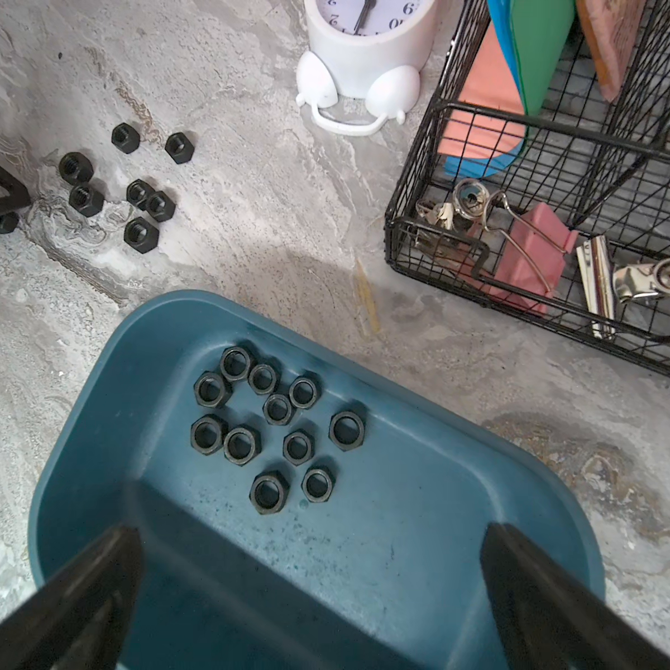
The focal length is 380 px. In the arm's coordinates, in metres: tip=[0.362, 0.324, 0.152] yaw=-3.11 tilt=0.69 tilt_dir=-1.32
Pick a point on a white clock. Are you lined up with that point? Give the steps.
White clock: pixel (367, 53)
Spot straight below the gripper: (356, 472)
Offset right in the image ≈ 0.012 m
Offset up in the image ≈ 0.236 m
Image right, in the arm's axes = (cos(yaw), sin(yaw)) = (cos(-3.11), sin(-3.11)) = (-1.000, -0.032)
Image up, in the arm's axes = (-sin(yaw), cos(yaw)) = (0.032, -1.000)
Move = offset right × image right + offset up × image up = 0.012 × (-1.000, -0.032) + 0.236 × (0.032, -1.000) = (-0.004, -0.236) m
Target = tip + move = (0.362, 0.324) + (-0.004, -0.236) = (0.358, 0.088) m
Distance to move = √((-0.004)² + (-0.236)²) = 0.236 m
Lined up (within 0.02 m)? 0.236 ≥ 0.02, so no
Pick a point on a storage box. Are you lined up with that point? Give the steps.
Storage box: pixel (426, 522)
Spot straight below the gripper: (356, 472)
Offset right in the image ≈ 0.039 m
Offset up in the image ≈ -0.025 m
Image right, in the arm's axes = (cos(yaw), sin(yaw)) = (cos(-3.11), sin(-3.11)) = (-1.000, -0.032)
Image up, in the arm's axes = (-sin(yaw), cos(yaw)) = (0.032, -1.000)
Move = offset right × image right + offset up × image up = 0.039 × (-1.000, -0.032) + (-0.025) × (0.032, -1.000) = (-0.040, 0.024) m
Target = tip + move = (0.362, 0.324) + (-0.040, 0.024) = (0.322, 0.348) m
Distance to move = √((-0.040)² + 0.024²) = 0.047 m
Lined up (within 0.02 m)? 0.047 ≥ 0.02, so no
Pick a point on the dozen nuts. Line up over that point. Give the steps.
Dozen nuts: pixel (240, 446)
Spot straight below the gripper: (356, 472)
Offset right in the image ≈ -0.071 m
Offset up in the image ≈ 0.012 m
Image right, in the arm's axes = (cos(yaw), sin(yaw)) = (cos(-3.11), sin(-3.11)) = (-1.000, -0.032)
Image up, in the arm's axes = (-sin(yaw), cos(yaw)) = (0.032, -1.000)
Move = offset right × image right + offset up × image up = -0.071 × (-1.000, -0.032) + 0.012 × (0.032, -1.000) = (0.071, -0.010) m
Target = tip + move = (0.362, 0.324) + (0.071, -0.010) = (0.433, 0.314) m
Distance to move = √(0.071² + (-0.010)²) = 0.072 m
Already lined up (within 0.02 m)? 0.072 ≥ 0.02, so no
